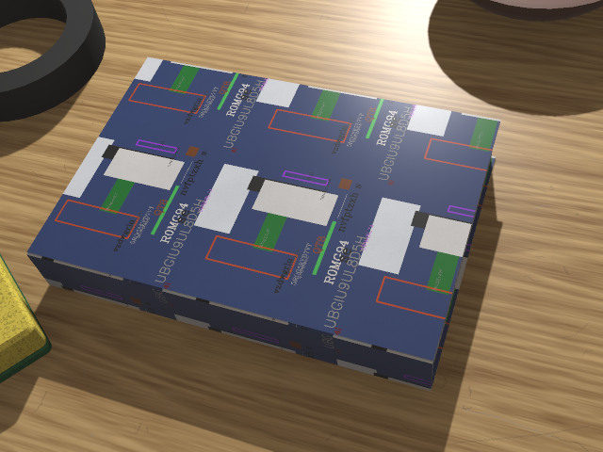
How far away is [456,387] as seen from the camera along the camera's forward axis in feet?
1.149

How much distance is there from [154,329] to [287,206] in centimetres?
8.9

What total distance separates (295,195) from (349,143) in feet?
0.133

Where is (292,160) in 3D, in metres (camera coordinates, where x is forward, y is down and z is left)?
(0.395, -0.033, 0.004)

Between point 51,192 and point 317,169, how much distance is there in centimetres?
15.7

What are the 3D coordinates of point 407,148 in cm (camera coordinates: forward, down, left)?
(39.1, -3.9, -5.3)

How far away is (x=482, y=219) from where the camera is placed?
1.307 ft

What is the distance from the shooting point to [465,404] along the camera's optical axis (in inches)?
13.60

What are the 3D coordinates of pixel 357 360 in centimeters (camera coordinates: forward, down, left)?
(35.0, 6.0, -2.5)

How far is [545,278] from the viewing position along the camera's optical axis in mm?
376

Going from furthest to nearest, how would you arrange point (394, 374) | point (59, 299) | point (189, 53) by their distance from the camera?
point (189, 53) → point (59, 299) → point (394, 374)

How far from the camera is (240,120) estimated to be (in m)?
0.414

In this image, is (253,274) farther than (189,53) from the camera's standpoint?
No

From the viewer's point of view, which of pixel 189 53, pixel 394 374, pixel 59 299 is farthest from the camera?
pixel 189 53

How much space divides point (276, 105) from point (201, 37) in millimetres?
112

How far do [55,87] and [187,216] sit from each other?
0.488ft

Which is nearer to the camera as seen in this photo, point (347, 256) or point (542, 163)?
point (347, 256)

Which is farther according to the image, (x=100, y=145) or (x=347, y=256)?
(x=100, y=145)

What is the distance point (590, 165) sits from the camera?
410 mm

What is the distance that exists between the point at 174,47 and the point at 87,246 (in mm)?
171

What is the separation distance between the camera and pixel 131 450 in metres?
0.351

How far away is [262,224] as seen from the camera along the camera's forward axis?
375 millimetres

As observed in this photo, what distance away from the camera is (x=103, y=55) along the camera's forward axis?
0.499m
